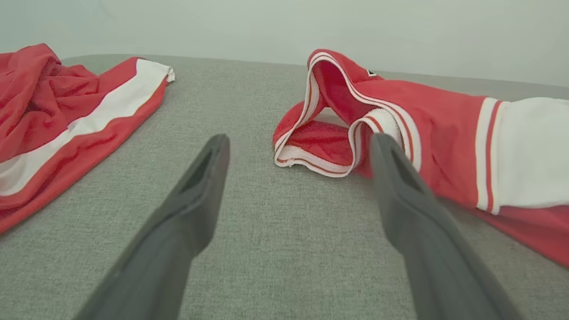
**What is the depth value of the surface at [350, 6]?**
0.628 metres

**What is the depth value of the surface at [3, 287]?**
0.205 metres

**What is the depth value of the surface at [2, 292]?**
0.203 metres

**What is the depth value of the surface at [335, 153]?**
0.295 metres

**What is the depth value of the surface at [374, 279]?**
0.223 metres

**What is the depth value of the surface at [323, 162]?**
0.283 metres

